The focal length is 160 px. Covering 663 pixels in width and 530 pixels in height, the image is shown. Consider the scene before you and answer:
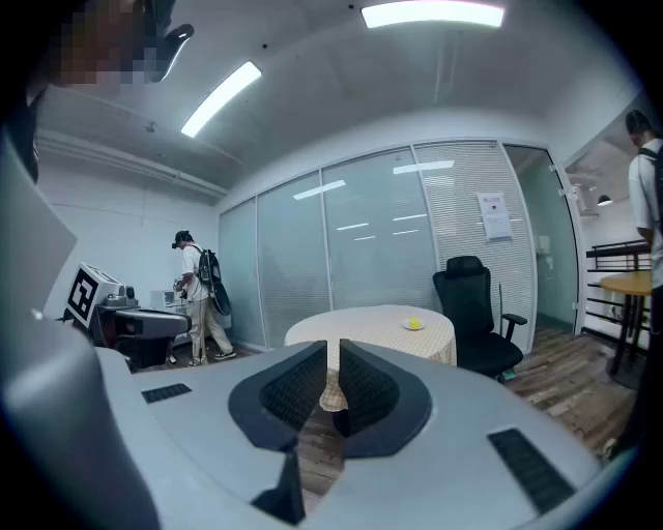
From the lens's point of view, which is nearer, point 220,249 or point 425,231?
point 425,231

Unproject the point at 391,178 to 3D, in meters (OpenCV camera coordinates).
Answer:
(0.605, -0.881, 1.436)

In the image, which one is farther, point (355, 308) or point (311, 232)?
point (311, 232)

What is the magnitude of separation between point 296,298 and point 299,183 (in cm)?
142.5

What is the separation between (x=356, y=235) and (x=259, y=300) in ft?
5.12

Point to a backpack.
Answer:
(209, 269)

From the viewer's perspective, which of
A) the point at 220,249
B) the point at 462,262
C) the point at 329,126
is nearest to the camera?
the point at 462,262

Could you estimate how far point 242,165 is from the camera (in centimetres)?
226.8

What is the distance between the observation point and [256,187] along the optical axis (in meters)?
2.13

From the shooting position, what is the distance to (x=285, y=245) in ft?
6.17

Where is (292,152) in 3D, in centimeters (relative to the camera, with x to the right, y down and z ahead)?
(-54.9, -156.6, 189.2)

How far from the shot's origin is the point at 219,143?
184.5 cm

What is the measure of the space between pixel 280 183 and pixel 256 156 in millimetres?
895

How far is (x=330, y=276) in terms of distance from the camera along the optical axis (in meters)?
1.66

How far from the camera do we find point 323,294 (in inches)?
66.07

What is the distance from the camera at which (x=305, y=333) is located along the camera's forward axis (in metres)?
0.86

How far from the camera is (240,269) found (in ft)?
7.21

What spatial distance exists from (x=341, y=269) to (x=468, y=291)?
1.19 metres
